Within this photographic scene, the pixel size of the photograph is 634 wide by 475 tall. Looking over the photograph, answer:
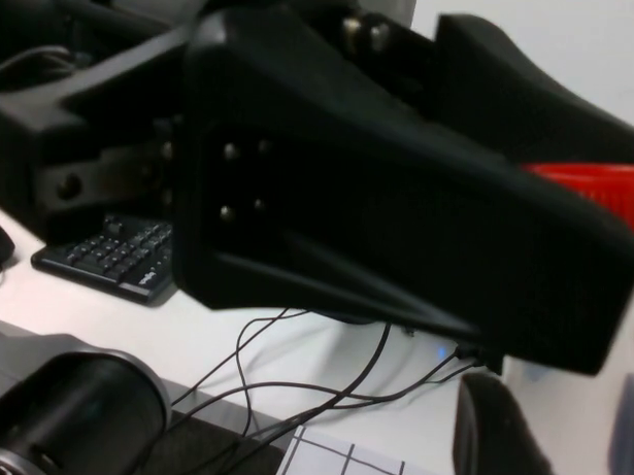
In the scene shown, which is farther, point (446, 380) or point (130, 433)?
point (446, 380)

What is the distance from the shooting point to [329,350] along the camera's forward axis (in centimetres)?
64.2

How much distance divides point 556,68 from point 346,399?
56.2cm

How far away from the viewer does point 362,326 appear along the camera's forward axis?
2.285 ft

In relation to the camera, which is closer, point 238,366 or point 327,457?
point 327,457

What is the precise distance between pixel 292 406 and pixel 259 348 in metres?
0.085

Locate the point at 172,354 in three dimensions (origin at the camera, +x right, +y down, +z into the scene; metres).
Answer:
(-0.137, 0.112, 0.591)

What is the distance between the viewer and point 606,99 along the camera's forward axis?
0.862 meters

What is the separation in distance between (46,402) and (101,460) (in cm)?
3.7

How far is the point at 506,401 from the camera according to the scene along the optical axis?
0.102 metres

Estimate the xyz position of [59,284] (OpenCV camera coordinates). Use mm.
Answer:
(-272, 50, 659)

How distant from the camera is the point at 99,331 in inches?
23.73

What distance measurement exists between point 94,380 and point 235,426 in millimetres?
255

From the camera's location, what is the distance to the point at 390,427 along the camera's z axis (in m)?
0.556

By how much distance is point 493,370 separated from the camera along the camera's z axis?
2.184 ft

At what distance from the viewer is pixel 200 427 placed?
0.530m

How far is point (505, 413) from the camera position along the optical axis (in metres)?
0.096

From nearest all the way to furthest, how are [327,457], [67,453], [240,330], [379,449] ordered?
[67,453] < [327,457] < [379,449] < [240,330]

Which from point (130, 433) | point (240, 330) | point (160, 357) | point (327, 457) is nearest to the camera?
point (130, 433)

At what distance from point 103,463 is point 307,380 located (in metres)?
0.325

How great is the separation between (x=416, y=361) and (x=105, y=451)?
420 millimetres

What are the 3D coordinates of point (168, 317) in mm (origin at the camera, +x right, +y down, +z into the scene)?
(-153, 83, 642)
